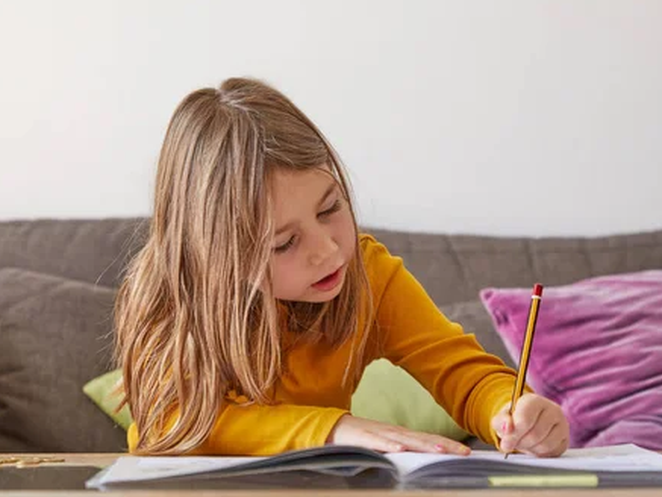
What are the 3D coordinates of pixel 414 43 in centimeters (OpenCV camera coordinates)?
(18, -45, 238)

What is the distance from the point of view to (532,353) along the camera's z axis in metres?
1.89

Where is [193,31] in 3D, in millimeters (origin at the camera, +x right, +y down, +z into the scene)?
(-303, -478, 2371)

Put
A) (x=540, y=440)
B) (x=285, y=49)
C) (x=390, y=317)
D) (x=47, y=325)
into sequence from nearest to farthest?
(x=540, y=440), (x=390, y=317), (x=47, y=325), (x=285, y=49)

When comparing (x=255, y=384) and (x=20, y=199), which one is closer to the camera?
(x=255, y=384)

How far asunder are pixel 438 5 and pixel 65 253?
0.97 metres

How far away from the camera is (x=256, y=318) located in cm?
135

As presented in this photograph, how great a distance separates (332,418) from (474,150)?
4.23ft

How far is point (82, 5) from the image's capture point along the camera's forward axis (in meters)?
2.38

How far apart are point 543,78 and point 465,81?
170mm

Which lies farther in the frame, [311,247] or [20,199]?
[20,199]

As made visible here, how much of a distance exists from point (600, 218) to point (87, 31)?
1.20 m

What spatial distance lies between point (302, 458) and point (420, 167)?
4.90 feet

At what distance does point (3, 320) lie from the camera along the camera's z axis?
1985 millimetres

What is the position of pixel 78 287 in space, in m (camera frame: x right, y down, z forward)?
(-0.47, 0.07, 2.01)

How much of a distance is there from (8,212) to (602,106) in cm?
133

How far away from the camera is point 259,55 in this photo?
237 cm

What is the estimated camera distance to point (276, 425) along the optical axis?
3.98 feet

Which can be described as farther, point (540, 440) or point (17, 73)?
point (17, 73)

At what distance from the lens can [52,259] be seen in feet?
7.02

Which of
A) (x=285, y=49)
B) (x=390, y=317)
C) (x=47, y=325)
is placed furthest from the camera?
(x=285, y=49)

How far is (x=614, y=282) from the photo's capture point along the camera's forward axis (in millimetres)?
1962

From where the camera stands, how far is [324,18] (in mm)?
2374
